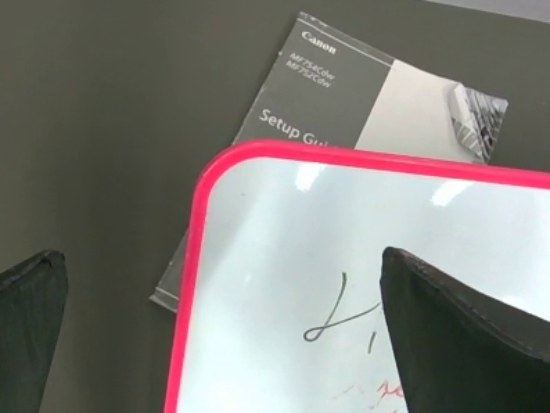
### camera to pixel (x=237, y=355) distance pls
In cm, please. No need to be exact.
about 24 cm

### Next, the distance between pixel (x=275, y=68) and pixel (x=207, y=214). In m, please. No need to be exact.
about 0.25 m

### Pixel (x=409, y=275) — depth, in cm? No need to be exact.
about 13 cm

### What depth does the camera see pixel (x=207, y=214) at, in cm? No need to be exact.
about 20 cm

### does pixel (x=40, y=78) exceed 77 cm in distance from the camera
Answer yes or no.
no

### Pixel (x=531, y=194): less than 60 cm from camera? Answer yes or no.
yes

